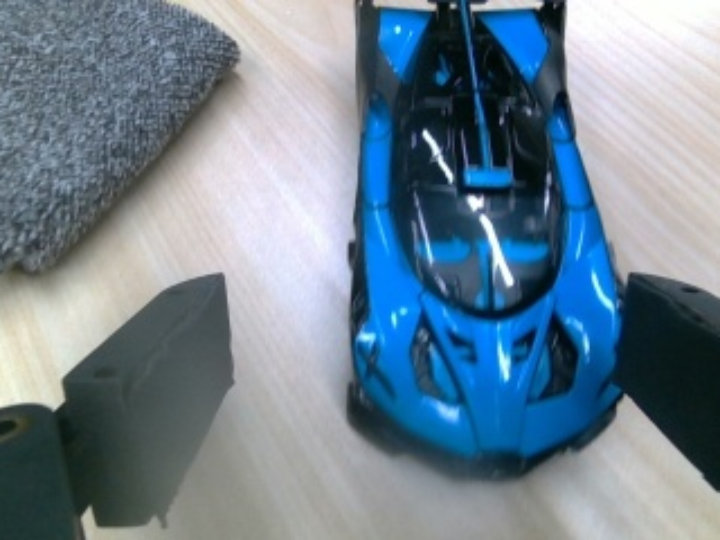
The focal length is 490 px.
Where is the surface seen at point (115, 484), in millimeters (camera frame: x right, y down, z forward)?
(-33, 29, 67)

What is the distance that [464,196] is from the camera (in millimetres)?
123

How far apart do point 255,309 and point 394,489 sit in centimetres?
6.1

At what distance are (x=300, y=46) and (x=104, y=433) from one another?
16.8 centimetres

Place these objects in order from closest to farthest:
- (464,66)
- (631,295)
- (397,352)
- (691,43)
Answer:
(631,295) < (397,352) < (464,66) < (691,43)

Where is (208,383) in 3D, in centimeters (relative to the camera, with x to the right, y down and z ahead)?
(-2.6, 2.0, 8.7)

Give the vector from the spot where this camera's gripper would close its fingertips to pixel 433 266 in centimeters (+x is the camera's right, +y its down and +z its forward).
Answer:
(0.4, -0.7, 0.6)

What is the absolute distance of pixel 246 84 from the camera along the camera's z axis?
183 mm

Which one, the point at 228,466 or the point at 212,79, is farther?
the point at 212,79

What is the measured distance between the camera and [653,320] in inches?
3.20

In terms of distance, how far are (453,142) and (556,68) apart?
0.05 m

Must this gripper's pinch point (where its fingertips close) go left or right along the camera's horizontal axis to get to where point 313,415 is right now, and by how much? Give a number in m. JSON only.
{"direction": "left", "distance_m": 0.025}

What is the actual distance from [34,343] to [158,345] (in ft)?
0.30

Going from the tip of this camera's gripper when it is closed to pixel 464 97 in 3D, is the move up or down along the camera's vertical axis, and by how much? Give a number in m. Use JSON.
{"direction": "up", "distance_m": 0.054}

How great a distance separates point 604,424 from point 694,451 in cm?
4.2

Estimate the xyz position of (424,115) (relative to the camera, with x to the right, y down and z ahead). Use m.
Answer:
(0.018, -0.043, 0.135)

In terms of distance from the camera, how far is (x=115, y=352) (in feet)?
0.23

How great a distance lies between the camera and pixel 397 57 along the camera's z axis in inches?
5.84

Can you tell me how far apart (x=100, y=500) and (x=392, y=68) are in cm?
12.9

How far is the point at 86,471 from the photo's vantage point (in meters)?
0.07

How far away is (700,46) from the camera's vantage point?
189mm

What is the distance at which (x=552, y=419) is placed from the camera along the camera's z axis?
4.23 inches

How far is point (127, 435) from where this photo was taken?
0.213 feet

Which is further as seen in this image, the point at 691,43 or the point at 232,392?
the point at 691,43

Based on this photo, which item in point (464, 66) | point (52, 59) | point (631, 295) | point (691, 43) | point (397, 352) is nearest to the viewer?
point (631, 295)

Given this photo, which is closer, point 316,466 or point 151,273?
point 316,466

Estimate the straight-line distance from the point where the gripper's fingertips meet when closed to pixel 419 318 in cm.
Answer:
0.5
